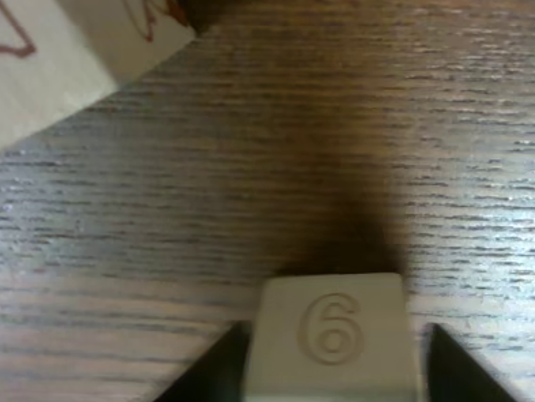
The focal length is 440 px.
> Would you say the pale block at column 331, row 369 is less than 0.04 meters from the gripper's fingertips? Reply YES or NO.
YES
